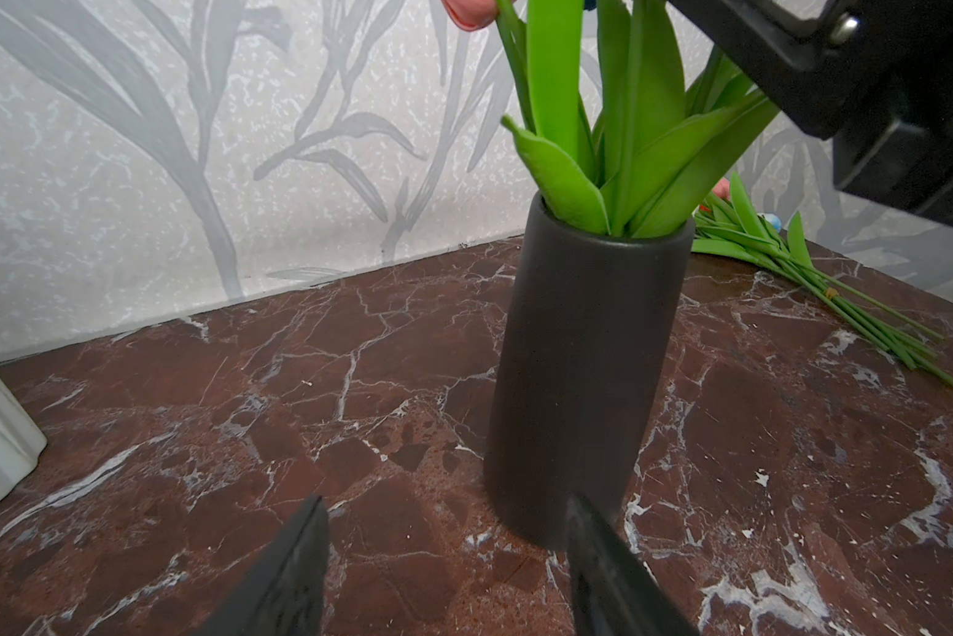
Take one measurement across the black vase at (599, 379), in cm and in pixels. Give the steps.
True size ≈ 8.1 cm
Edge pixels: (500, 358), (655, 391)
Size in pixels = √((655 - 500)² + (391 - 358)²) = 158 px
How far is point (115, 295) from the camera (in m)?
0.48
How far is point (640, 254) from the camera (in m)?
0.17
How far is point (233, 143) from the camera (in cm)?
45.7
